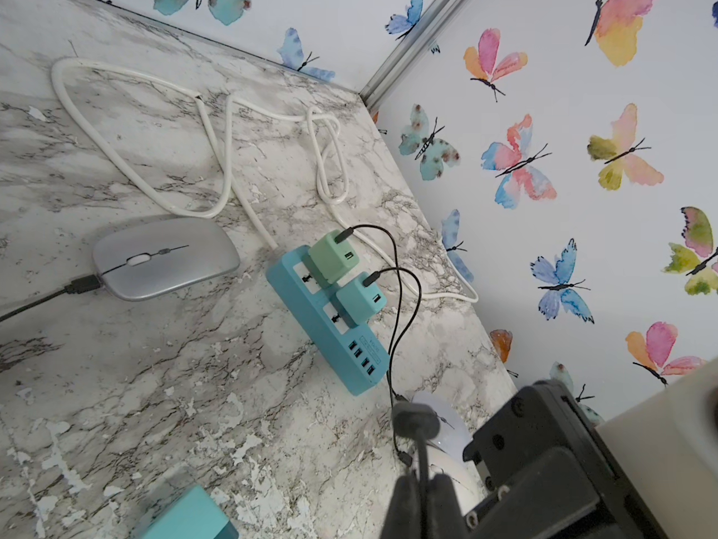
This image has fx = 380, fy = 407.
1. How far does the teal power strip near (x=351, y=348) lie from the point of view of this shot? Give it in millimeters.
398 mm
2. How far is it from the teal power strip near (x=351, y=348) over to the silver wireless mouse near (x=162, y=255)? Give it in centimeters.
18.9 cm
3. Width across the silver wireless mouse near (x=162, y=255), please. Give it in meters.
0.057 m
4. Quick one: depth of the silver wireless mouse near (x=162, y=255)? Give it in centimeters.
30.3 cm
